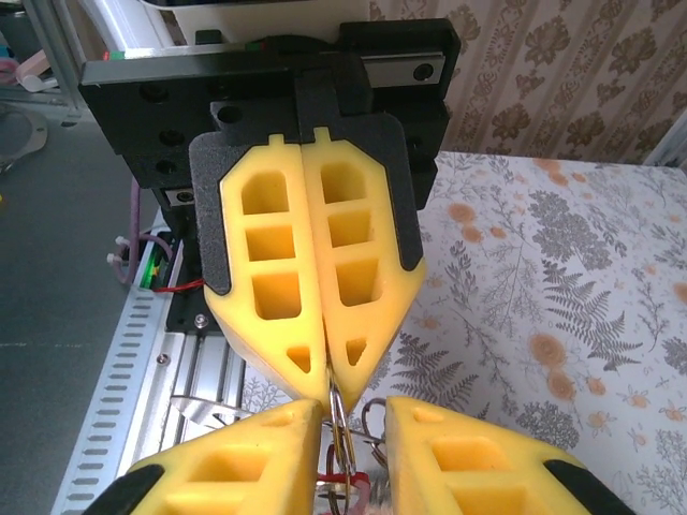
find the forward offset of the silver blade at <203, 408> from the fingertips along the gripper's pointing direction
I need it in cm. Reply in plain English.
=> To be level with the silver blade at <203, 408>, the gripper must still advance 21.5 cm.
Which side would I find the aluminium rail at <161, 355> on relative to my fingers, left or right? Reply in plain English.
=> The side of the gripper that the aluminium rail at <161, 355> is on is the left.
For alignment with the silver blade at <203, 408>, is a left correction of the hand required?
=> yes
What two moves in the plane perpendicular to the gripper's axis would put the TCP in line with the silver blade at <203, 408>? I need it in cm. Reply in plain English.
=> Aligning the claw with the silver blade at <203, 408> in the gripper frame takes 12.9 cm to the left and 21.1 cm down.
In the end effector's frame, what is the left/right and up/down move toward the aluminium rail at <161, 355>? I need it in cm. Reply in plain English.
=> The alignment correction needed for the aluminium rail at <161, 355> in the end effector's frame is 17.6 cm to the left and 18.2 cm down.
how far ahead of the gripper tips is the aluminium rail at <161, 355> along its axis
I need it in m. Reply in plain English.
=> The aluminium rail at <161, 355> lies ahead of the gripper tips, along the gripper axis, by 0.253 m.
